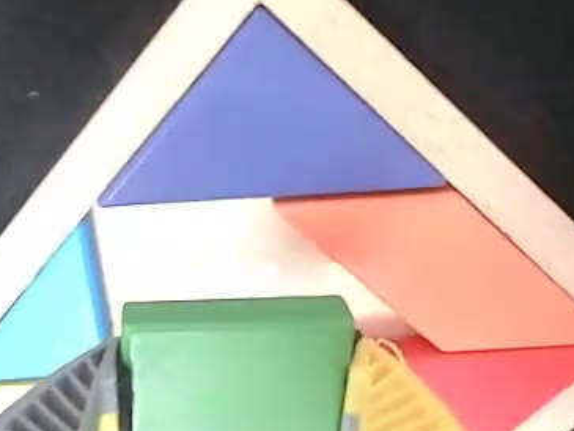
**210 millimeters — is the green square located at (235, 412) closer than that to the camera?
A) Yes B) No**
A

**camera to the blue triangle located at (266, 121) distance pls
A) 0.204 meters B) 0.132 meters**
B

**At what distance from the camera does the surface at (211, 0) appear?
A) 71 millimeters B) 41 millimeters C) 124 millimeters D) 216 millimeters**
C

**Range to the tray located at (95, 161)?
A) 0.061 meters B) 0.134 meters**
B

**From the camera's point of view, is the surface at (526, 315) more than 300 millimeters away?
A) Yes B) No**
B

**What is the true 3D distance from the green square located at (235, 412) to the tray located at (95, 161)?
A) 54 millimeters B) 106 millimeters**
A

